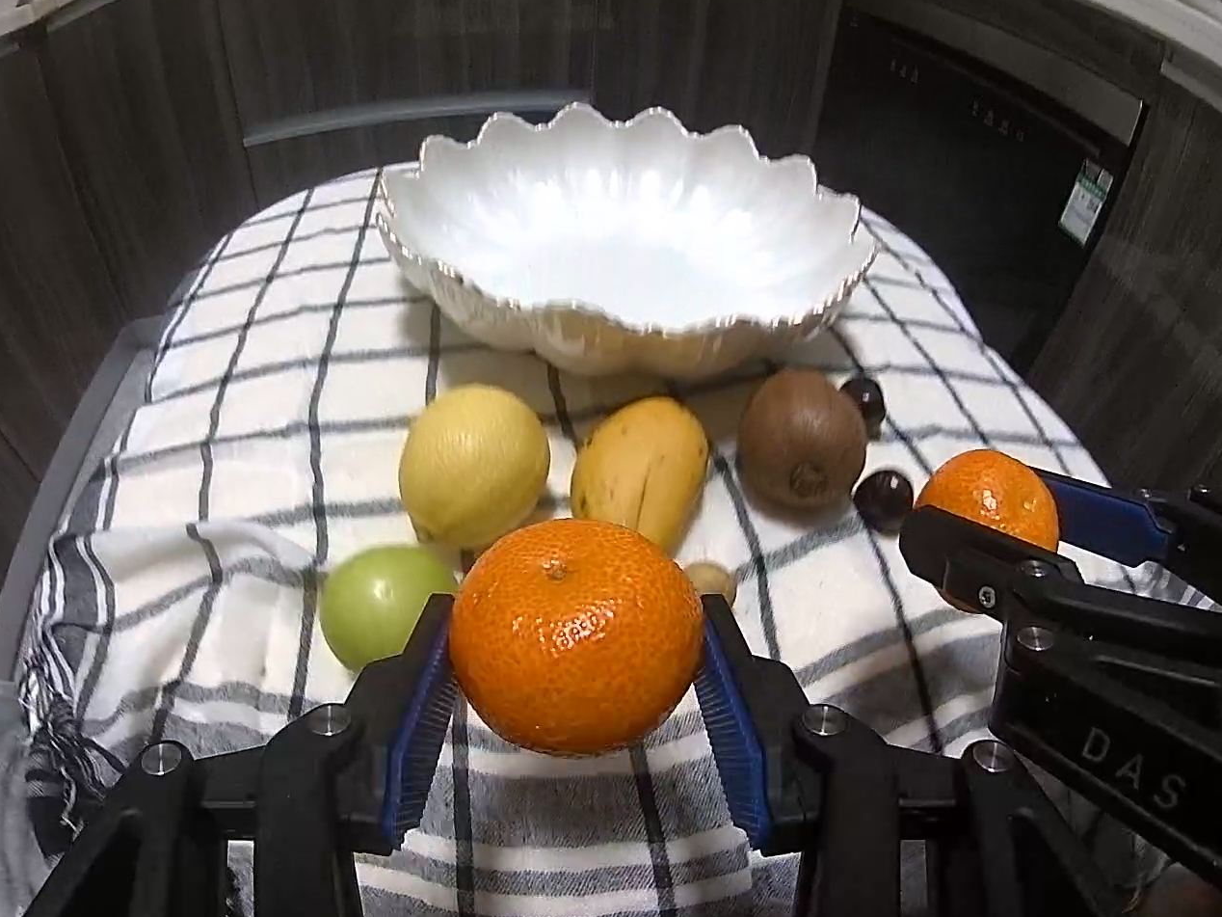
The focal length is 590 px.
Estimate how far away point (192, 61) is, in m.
0.640
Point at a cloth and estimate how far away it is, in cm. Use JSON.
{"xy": [552, 892], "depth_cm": 14.5}
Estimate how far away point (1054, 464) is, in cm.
27.3
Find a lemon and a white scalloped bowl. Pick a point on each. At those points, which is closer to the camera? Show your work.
Lemon: at (477, 452), depth ≈ 20.3 cm
White scalloped bowl: at (595, 244), depth ≈ 38.0 cm
Comparison: 20.3 < 38.0
Answer: lemon
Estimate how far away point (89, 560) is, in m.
0.199
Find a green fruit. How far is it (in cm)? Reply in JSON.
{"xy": [376, 596], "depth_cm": 16.6}
